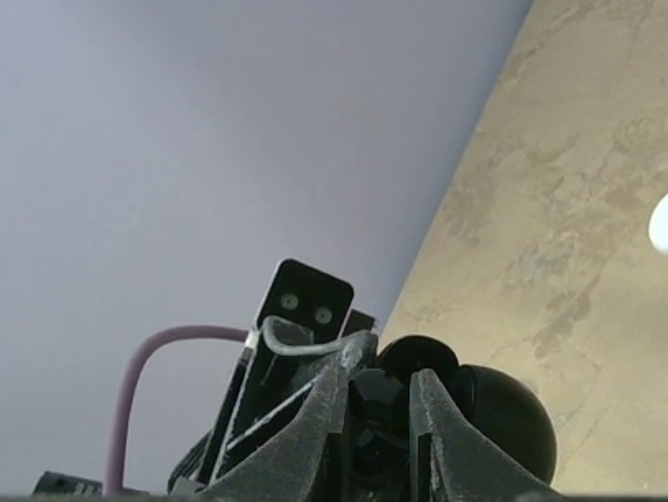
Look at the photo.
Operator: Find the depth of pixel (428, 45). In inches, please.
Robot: 30.4 in from the camera.
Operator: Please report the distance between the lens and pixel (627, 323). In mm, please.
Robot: The depth is 401 mm.
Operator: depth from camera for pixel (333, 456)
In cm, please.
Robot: Around 9.3 cm.
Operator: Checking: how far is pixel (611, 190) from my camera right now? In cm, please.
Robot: Estimated at 47.7 cm.
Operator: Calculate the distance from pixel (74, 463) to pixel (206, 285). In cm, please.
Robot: ~22.9 cm
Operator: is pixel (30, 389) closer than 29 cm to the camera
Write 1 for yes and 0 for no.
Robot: 0
